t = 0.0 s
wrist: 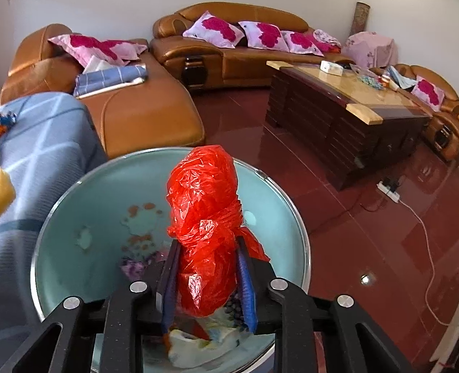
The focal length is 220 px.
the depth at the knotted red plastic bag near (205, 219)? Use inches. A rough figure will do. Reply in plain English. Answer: Around 4 inches.
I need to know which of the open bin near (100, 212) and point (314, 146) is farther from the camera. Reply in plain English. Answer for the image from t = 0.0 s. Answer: It would be point (314, 146).
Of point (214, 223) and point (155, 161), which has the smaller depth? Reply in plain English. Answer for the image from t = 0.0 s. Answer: Point (214, 223) is nearer the lens.
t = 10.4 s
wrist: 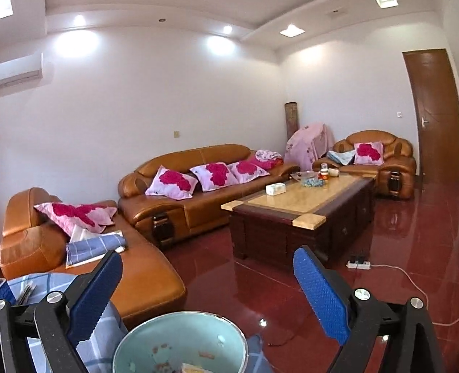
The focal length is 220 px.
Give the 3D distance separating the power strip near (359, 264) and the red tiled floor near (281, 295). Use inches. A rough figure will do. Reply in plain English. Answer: Roughly 23 inches.
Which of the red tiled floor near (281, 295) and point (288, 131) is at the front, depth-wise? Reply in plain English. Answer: The red tiled floor near (281, 295), it seems.
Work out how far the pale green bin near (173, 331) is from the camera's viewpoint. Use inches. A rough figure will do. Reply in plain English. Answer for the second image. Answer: Maybe 14 inches.
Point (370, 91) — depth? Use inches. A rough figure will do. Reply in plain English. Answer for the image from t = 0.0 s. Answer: That's 45 inches.
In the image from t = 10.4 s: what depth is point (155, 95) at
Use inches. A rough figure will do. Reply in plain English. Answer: I'd estimate 111 inches.
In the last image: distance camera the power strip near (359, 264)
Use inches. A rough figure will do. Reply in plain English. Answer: Roughly 49 inches.
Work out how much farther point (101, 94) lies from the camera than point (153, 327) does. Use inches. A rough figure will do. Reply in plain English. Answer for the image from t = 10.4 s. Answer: Around 78 inches, I think.
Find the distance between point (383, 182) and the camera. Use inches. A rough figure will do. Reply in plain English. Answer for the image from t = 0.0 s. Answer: 44 inches.
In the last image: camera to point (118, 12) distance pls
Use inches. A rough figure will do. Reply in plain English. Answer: Maybe 79 inches.
